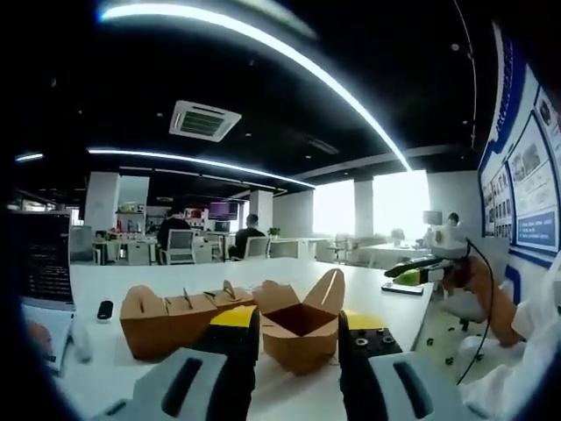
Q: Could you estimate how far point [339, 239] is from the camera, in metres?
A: The depth is 4.789 metres.
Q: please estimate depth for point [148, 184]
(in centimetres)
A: 299.2 centimetres, roughly.
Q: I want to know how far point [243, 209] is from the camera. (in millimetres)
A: The camera is 5468 millimetres from point [243, 209].
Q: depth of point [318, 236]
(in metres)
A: 5.279 metres, roughly.
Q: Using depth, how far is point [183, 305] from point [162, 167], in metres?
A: Estimated: 5.122 metres.
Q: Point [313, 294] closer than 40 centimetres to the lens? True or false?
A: True.
